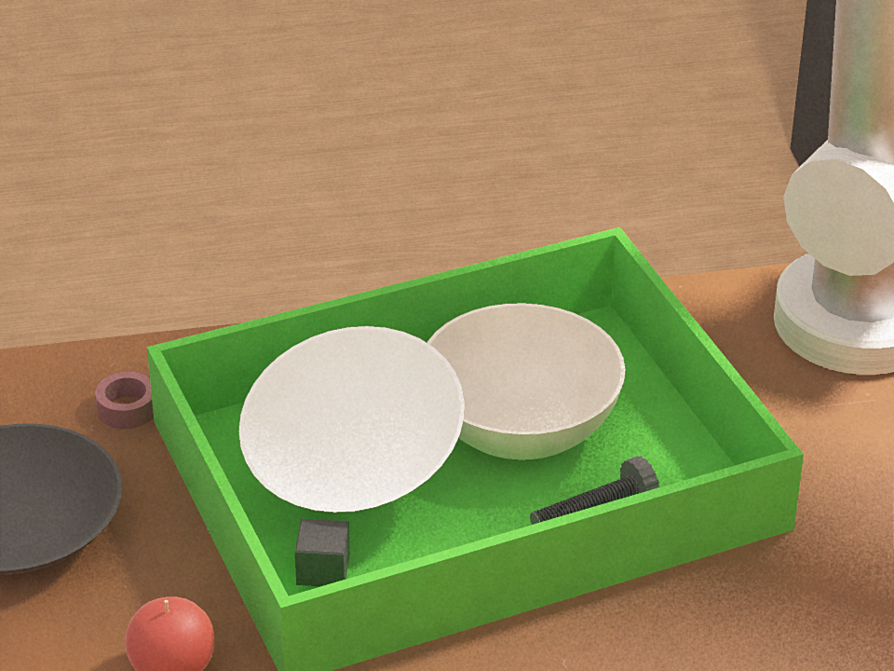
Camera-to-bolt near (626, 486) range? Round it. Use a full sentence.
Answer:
Seen from the camera, the bolt near (626, 486) lies at a depth of 1.8 m.
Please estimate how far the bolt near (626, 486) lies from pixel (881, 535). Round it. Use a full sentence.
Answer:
Pixel (881, 535) lies at a distance from the bolt near (626, 486) of about 0.2 m.
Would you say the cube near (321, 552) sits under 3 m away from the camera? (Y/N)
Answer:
Y
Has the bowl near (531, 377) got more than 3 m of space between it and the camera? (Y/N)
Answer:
N
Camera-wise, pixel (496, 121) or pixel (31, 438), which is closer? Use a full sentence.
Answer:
Comparing how far pixel (496, 121) and pixel (31, 438) are from the camera, the nearer is pixel (31, 438).
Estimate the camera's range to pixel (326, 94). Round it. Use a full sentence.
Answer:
Measured from the camera, pixel (326, 94) is 3.8 m away.
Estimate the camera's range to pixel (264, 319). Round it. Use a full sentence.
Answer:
Pixel (264, 319) is at a depth of 1.8 m.
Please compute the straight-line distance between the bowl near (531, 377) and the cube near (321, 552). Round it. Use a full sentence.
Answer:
distance from the bowl near (531, 377) to the cube near (321, 552) is roughly 0.3 m
